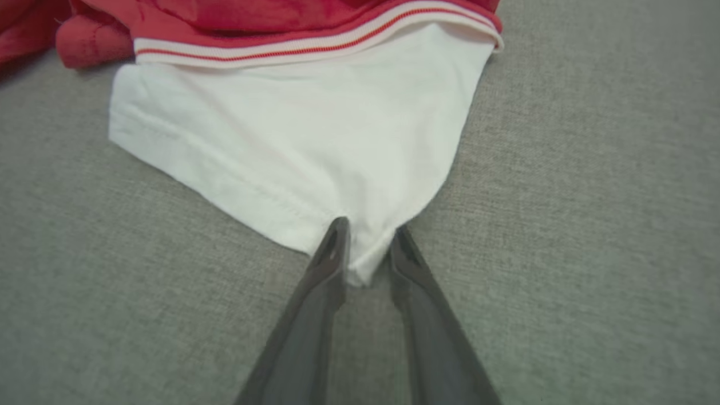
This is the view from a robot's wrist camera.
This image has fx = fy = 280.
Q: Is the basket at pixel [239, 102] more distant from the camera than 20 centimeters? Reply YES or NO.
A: not visible
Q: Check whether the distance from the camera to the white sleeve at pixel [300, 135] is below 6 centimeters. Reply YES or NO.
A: NO
